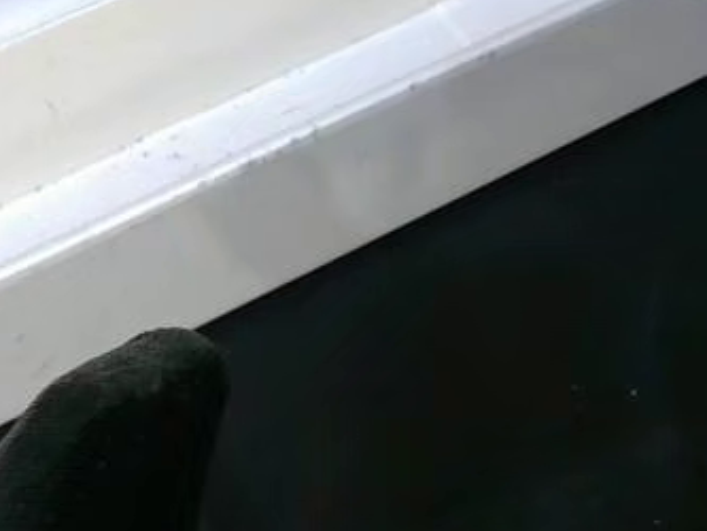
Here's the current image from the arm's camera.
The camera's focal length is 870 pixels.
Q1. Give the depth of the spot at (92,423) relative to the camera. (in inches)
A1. It's 3.0 in away.

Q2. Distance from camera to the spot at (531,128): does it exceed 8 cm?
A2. Yes

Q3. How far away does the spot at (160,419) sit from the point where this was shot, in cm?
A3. That's 8.3 cm.

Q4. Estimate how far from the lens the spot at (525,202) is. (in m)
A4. 0.181 m or so.

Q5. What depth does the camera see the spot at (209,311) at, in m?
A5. About 0.169 m from the camera.

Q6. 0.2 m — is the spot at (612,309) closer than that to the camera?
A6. Yes

